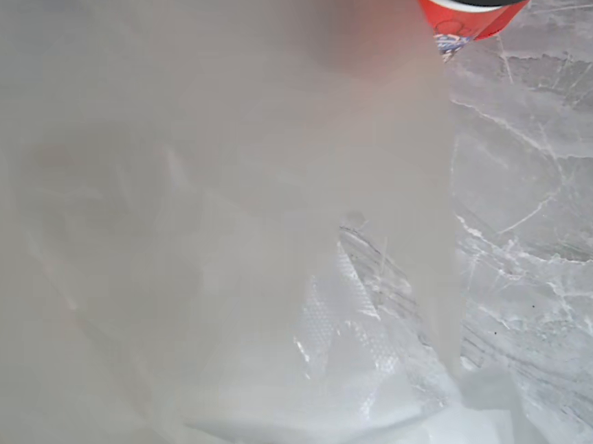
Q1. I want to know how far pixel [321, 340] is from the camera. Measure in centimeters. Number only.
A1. 32.6

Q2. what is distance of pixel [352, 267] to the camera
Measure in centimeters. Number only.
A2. 33.8

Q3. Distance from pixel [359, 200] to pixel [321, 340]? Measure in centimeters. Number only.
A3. 9.9

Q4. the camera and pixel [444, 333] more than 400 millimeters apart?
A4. nope

